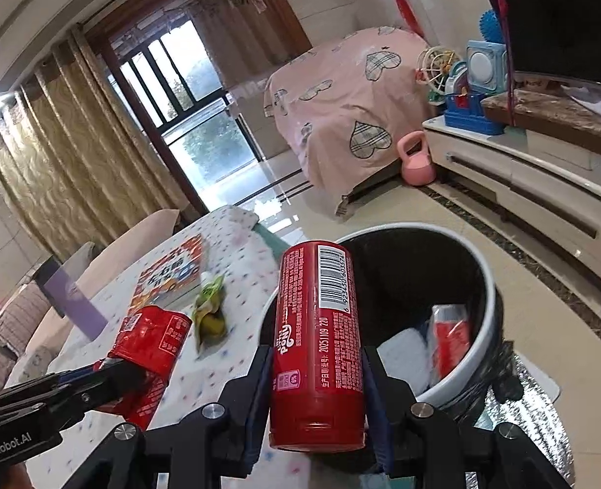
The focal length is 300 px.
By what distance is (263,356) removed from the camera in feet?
0.324

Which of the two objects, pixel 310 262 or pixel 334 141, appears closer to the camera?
pixel 310 262

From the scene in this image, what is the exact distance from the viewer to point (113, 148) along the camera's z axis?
193.8 cm

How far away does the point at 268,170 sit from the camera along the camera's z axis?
3173 millimetres

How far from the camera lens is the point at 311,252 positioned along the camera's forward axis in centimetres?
12.8

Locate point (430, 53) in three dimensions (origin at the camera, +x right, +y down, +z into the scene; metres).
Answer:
(0.554, -0.861, 1.050)

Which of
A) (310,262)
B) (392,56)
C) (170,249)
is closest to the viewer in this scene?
(310,262)

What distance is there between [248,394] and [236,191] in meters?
3.138

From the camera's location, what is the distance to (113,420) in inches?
11.11

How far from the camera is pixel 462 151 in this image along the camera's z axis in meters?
0.986

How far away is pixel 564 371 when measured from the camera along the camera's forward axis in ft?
1.432

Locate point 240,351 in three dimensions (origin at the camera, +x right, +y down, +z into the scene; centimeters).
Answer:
(-6.1, 10.6, 28.5)

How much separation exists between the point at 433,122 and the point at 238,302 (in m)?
1.179

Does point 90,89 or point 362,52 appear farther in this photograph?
point 90,89

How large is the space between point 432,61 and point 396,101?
268 mm

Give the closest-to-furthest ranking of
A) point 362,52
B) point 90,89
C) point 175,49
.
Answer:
point 362,52
point 90,89
point 175,49

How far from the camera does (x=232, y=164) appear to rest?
12.085ft

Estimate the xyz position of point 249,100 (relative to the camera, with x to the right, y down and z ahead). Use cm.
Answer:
(-61.1, -169.8, 324.0)

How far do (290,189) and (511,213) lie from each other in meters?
1.602

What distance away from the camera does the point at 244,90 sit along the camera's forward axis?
124.43 inches

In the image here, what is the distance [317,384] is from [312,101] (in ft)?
5.410

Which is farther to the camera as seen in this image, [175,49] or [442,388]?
[175,49]

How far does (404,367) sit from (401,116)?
1.304m
